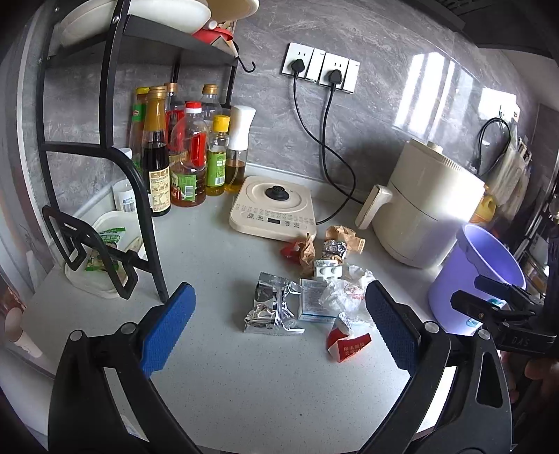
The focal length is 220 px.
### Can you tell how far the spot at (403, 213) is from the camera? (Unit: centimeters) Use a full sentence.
The distance between the lens and the spot at (403, 213) is 39.5 centimeters.

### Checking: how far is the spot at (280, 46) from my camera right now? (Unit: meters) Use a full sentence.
The camera is separated from the spot at (280, 46) by 0.376 meters.

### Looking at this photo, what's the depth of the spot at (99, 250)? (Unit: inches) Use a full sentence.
The spot at (99, 250) sits 5.8 inches from the camera.

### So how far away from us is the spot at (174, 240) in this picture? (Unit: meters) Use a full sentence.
The spot at (174, 240) sits 0.343 meters from the camera.

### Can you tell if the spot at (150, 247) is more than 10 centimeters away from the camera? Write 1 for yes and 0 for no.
1

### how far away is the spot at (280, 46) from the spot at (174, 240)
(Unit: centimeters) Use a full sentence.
Taking depth into account, the spot at (174, 240) and the spot at (280, 46) are 48.2 centimeters apart.

